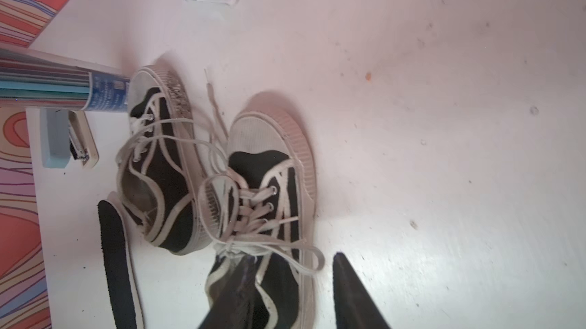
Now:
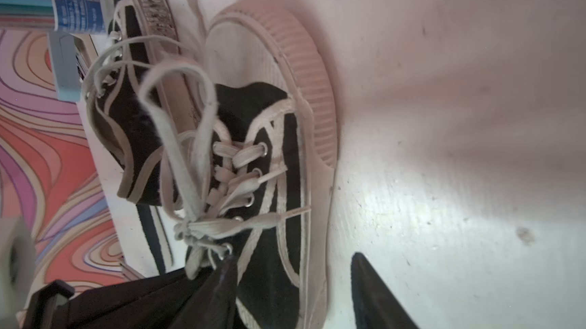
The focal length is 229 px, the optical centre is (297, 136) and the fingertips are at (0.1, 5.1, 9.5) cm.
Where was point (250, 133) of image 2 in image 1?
[264, 181]
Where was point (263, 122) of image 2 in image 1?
[274, 173]
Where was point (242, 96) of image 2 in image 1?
[258, 158]
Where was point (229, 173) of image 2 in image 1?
[248, 209]
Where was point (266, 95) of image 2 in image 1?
[276, 157]
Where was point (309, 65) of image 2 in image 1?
[299, 141]
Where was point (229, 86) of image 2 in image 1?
[249, 153]
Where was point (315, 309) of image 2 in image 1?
[307, 308]
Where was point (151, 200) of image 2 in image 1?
[172, 242]
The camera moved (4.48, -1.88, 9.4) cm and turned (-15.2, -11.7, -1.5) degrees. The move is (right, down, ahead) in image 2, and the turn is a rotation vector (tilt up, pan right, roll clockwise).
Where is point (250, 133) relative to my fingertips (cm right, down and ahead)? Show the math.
Same point in image 1: (264, 181)
Lens distortion: small
With the camera's turn undone = (264, 181) rotated by (15.2, 11.7, 1.5) degrees = (311, 119)
Parallax in x = 311 - 250 = 61 px
Pixels from centre = 311 - 297 = 14 px
Depth = (focal length * move right - pixels from centre * move ahead) / parallax = (229 * 4.48 - 14 * 9.4) / 61 = (1025.92 - 131.6) / 61 = 894.32 / 61 = 14.7 cm
Right of the camera = (x - centre x) * depth / focal length = (250 - 297) * 14.7 / 229 = -3.0 cm
Down from the camera = (y - centre y) * depth / focal length = (133 - 136) * 14.7 / 229 = -0.2 cm
Offset = (right, down, depth) - fingertips = (-3.0, -0.2, 14.7) - (0.1, 5.1, 9.5) = (-3.1, -5.3, 5.2) cm
Is that point where the fingertips would close? no
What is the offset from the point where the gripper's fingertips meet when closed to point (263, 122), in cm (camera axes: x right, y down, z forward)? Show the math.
Same point in image 1: (274, 173)
Lens distortion: small
With the camera's turn undone = (274, 173) rotated by (15.2, 11.7, 1.5) degrees = (321, 112)
Parallax in x = 321 - 263 = 58 px
Pixels from centre = 321 - 297 = 24 px
Depth = (focal length * move right - pixels from centre * move ahead) / parallax = (229 * 4.48 - 24 * 9.4) / 58 = (1025.92 - 225.6) / 58 = 800.32 / 58 = 13.8 cm
Right of the camera = (x - centre x) * depth / focal length = (263 - 297) * 13.8 / 229 = -2.0 cm
Down from the camera = (y - centre y) * depth / focal length = (122 - 136) * 13.8 / 229 = -0.8 cm
Offset = (right, down, depth) - fingertips = (-2.0, -0.8, 13.8) - (0.1, 5.1, 9.5) = (-2.1, -5.9, 4.3) cm
Is that point where the fingertips would close? no
